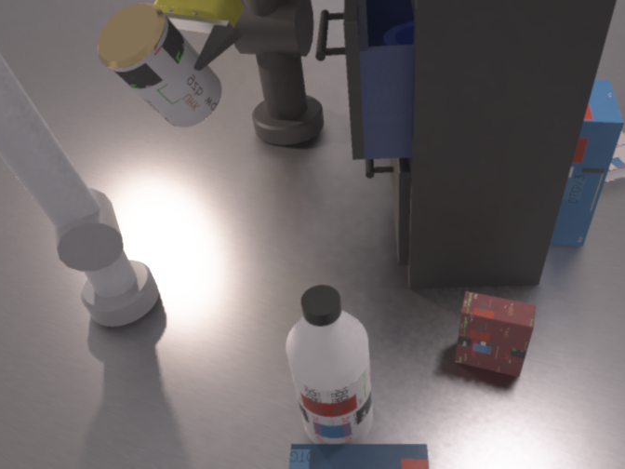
depth at the can at column 158, row 64: 49.8 cm
farther target (the bottle at column 330, row 369, the box at column 494, row 333): the box
the spot at pixel column 616, row 126 camera range: 52.7 cm
the spot at pixel column 337, row 452/the spot at pixel column 435, row 296 farther from lens: the spot at pixel column 435, row 296
